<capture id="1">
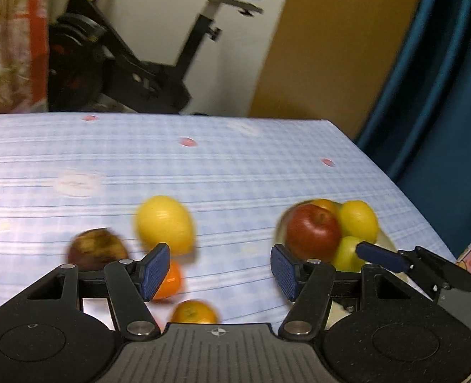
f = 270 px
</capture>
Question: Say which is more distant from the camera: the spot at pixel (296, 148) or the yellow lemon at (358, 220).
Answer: spot at pixel (296, 148)

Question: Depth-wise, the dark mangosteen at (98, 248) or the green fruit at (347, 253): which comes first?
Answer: dark mangosteen

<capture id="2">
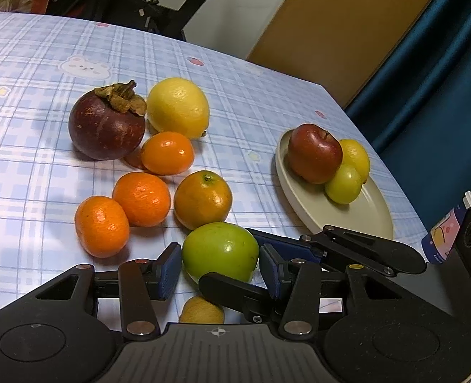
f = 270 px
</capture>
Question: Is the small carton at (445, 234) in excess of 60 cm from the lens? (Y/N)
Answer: N.

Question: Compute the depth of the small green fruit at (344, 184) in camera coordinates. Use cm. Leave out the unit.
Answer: 29.5

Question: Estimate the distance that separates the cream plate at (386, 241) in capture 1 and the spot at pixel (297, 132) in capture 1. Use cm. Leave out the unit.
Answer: 31.7

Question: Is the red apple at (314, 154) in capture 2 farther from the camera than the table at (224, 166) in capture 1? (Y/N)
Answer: N.

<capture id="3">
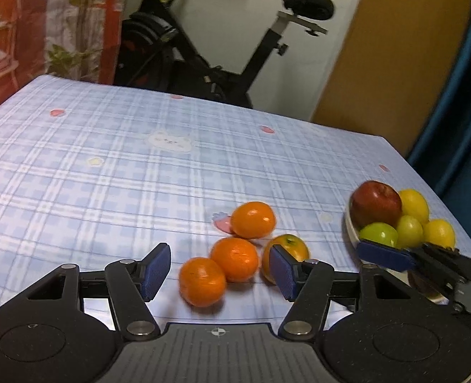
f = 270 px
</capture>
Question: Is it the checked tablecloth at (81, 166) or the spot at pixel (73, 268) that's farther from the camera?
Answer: checked tablecloth at (81, 166)

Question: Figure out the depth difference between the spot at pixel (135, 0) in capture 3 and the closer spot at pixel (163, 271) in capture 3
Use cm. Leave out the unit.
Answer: 95.1

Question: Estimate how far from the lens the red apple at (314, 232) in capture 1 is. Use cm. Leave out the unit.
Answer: 26.5

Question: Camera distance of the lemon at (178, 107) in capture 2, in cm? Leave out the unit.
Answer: 21.8

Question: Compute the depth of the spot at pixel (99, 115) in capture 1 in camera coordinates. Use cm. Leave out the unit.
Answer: 42.1

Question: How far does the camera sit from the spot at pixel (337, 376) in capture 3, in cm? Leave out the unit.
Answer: 4.1

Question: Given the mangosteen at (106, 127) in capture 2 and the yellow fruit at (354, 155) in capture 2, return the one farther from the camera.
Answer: yellow fruit

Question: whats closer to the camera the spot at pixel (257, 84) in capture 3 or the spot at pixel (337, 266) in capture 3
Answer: spot at pixel (337, 266) in capture 3

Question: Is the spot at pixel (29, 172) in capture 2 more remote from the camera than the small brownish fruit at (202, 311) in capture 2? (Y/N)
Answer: Y.

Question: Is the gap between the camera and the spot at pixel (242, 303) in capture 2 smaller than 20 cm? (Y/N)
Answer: Y.

